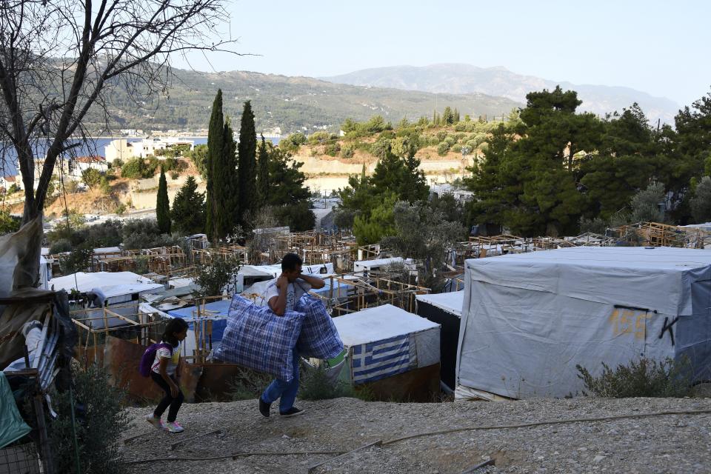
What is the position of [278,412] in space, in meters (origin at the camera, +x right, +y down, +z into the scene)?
(-0.76, 1.75, 6.14)

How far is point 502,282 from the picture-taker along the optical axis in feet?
25.2

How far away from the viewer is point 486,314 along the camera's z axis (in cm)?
789

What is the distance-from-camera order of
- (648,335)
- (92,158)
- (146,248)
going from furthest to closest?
(146,248) → (648,335) → (92,158)

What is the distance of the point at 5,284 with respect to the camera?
449cm

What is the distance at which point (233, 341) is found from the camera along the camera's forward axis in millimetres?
5555

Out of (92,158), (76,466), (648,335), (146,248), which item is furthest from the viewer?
(146,248)

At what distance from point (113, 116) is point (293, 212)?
108ft

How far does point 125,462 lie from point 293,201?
38.0m

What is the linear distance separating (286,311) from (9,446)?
7.59ft

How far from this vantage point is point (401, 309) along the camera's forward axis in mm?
11188

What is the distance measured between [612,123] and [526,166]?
190 inches

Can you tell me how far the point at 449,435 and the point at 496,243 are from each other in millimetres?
20313

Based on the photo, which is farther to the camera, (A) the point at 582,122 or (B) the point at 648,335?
(A) the point at 582,122

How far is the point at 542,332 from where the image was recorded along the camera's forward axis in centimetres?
737

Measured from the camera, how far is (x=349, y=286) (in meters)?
17.2

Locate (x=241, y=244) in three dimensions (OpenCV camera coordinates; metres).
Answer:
(-6.11, 0.42, 32.97)

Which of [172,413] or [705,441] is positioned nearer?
[705,441]

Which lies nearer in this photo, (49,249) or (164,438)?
(164,438)

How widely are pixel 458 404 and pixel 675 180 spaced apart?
3051 cm

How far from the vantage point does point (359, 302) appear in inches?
617

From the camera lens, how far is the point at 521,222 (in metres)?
32.8

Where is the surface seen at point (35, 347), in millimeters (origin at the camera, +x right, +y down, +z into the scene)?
(-2125, 736, 4102)
